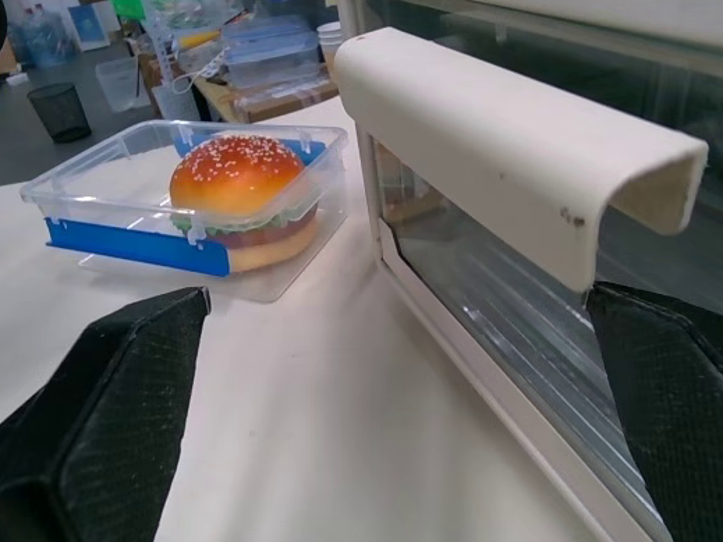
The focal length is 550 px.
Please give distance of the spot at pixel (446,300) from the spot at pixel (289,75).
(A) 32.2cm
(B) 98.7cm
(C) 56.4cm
(B)
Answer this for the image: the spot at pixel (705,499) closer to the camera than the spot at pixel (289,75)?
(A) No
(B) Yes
(B)
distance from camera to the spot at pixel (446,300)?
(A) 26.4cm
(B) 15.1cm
(A)
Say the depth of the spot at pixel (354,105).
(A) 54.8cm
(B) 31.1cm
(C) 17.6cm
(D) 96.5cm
(C)
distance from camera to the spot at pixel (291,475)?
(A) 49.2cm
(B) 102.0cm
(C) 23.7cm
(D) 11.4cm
(C)
